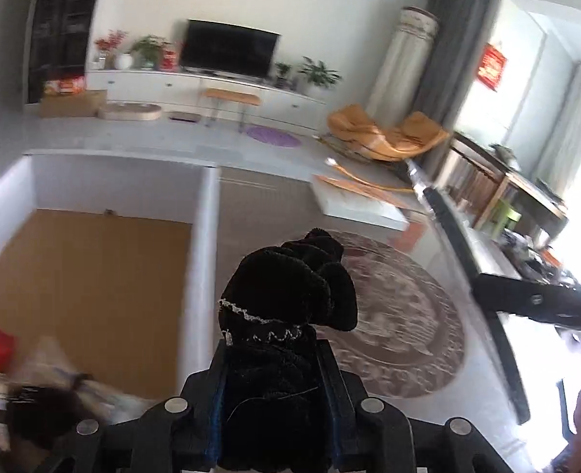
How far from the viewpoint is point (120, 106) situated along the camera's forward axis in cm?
234.1

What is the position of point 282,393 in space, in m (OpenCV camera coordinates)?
(-0.002, 0.051, 0.088)

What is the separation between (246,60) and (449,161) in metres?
2.146

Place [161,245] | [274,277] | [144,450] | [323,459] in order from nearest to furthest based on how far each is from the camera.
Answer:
1. [144,450]
2. [323,459]
3. [274,277]
4. [161,245]

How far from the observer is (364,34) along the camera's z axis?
8.532 feet

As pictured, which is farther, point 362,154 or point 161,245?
point 362,154

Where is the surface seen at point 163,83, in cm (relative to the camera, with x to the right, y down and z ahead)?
(-116.9, -150.4, 243.6)

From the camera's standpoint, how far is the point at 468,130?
95.96 inches

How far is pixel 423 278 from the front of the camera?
21.96 inches

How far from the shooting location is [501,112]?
7.689 feet

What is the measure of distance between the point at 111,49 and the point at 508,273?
3.525 meters

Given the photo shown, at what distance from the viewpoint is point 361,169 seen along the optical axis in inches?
102.01

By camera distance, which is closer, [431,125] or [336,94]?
[431,125]

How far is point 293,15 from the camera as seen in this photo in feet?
7.932

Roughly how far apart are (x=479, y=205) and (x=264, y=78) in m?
2.330

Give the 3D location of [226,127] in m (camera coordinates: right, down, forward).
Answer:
(-0.572, -1.014, 2.590)

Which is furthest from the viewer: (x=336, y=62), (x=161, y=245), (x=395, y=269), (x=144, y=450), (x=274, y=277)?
(x=336, y=62)

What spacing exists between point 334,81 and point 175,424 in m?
3.269

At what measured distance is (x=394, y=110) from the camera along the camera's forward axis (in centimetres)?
273.1

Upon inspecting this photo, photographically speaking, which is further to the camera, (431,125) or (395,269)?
(431,125)

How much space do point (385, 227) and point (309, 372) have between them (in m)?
0.617

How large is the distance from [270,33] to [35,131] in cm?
235.6

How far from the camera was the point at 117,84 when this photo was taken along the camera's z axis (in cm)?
232.6
